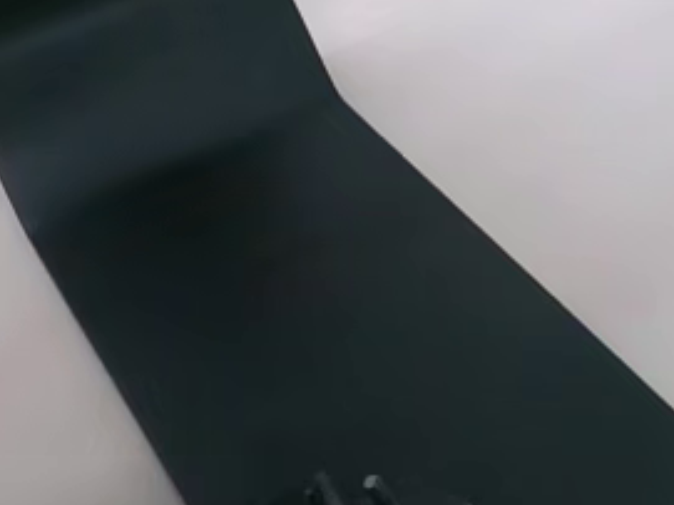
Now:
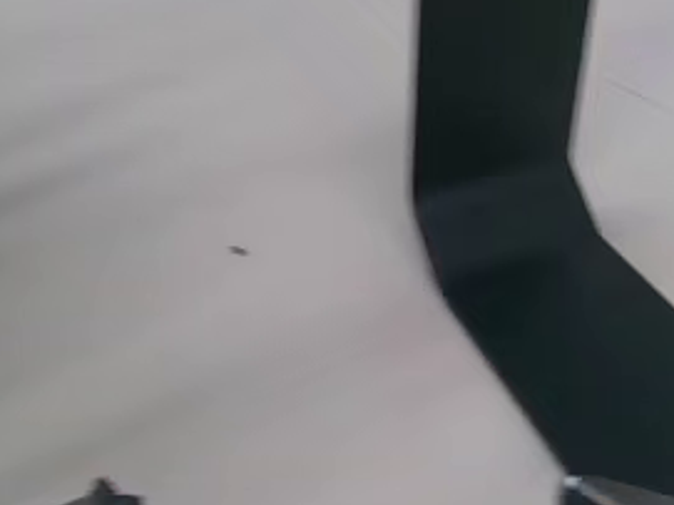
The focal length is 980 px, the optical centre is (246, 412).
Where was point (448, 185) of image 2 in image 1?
[24, 22]
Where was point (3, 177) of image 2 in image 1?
out of view
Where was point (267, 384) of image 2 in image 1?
out of view
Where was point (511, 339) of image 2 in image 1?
[164, 332]
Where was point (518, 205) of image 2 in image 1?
[176, 46]
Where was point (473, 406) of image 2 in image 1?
[76, 504]
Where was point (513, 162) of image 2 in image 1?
out of view
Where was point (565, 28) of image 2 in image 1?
out of view
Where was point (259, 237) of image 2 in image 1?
out of view
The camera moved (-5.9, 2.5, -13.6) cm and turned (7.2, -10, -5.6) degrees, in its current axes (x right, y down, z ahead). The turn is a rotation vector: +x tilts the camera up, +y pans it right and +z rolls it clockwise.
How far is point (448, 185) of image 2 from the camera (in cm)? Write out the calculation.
In image 1: (24, 22)
Lens distortion: small
Corrected for the turn = (24, 22) rotated by (-7.2, 10, 5.6) degrees = (235, 155)
Disparity in x = 235 - 448 = -213 px
Pixels from centre = 235 - 246 = -11 px
Depth = (focal length * move right - pixels from centre * move ahead) / disparity = (980 * (-5.9) - (-11) * (-13.6)) / (-213) = (-5782 - 149.6) / (-213) = -5931.6 / (-213) = 27.8 cm
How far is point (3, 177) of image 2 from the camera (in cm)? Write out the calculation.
In image 1: out of view, so can't triangulate
Depth by eye: about 34.6 cm
